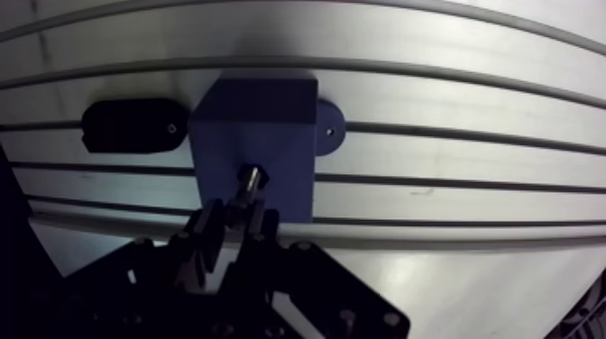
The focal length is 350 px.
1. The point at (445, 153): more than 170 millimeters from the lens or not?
Yes.
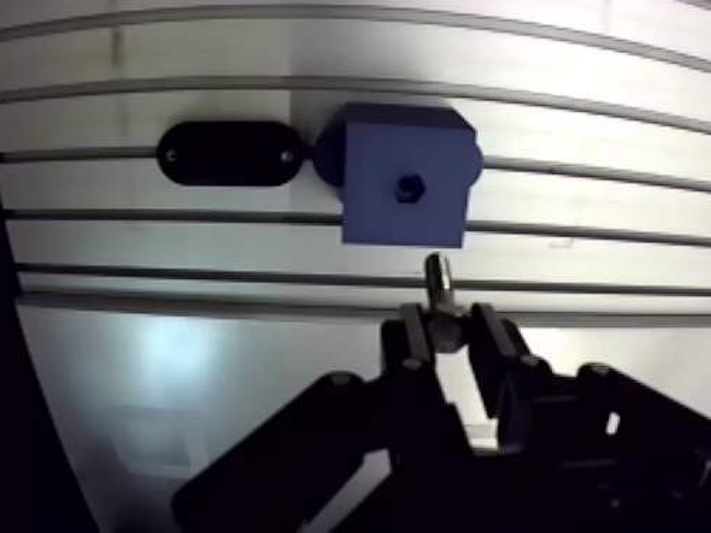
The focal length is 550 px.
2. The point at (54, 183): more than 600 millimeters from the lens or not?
No.
